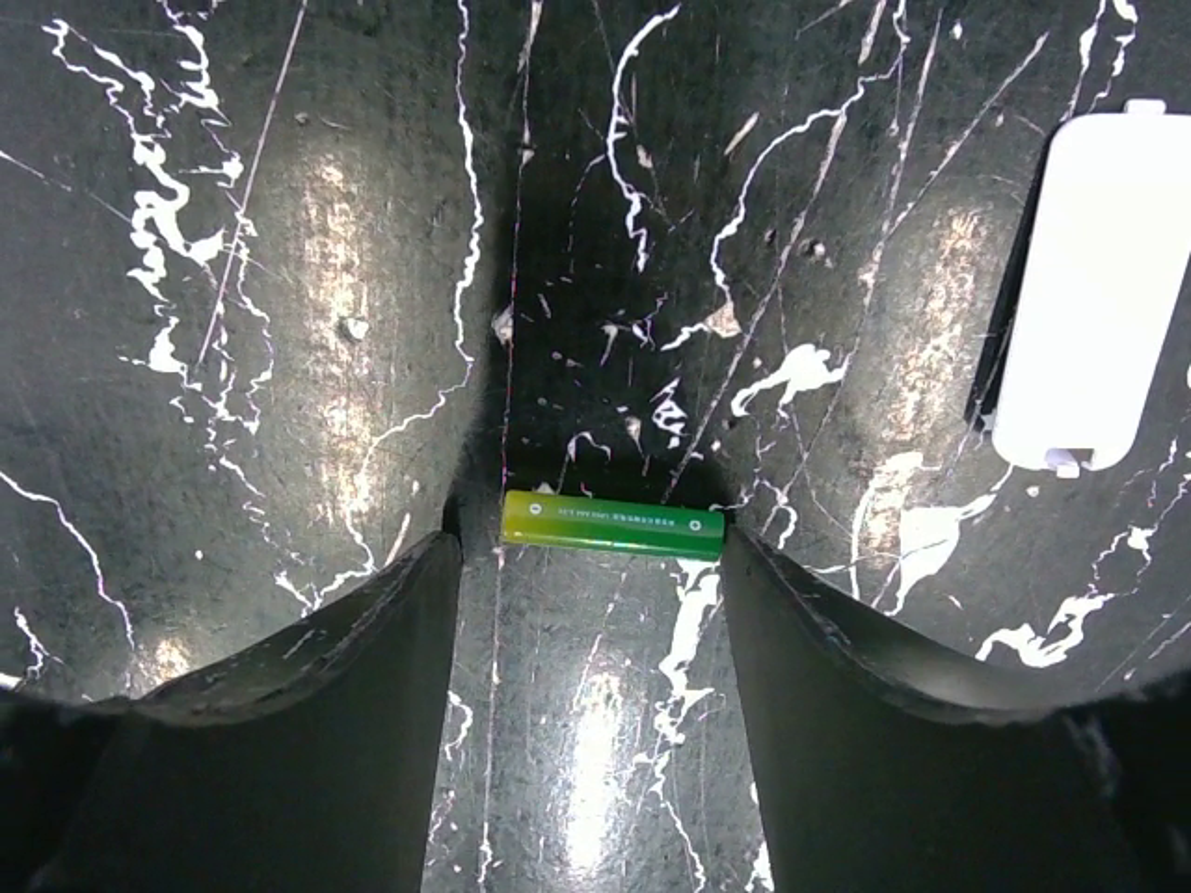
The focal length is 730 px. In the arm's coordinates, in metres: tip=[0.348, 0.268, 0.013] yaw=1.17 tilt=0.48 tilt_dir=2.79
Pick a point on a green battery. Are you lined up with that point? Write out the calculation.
Green battery: pixel (540, 519)
Going straight down, the gripper lands at: (594, 549)
Offset right in the picture ≈ -0.011 m
Offset up in the picture ≈ 0.010 m
Picture right, in the arm's axes = (cos(yaw), sin(yaw)) = (cos(1.17), sin(1.17)) = (0.390, 0.921)
Picture up, in the arm's axes = (-sin(yaw), cos(yaw)) = (-0.921, 0.390)
Move = offset right × picture right + offset up × picture up = -0.011 × (0.390, 0.921) + 0.010 × (-0.921, 0.390) = (-0.014, -0.006) m
Goal = tip + move = (0.348, 0.268) + (-0.014, -0.006) = (0.334, 0.262) m
Distance to move = √((-0.014)² + (-0.006)²) = 0.015 m
Lined up (within 0.02 m)? 0.015 < 0.02, so yes
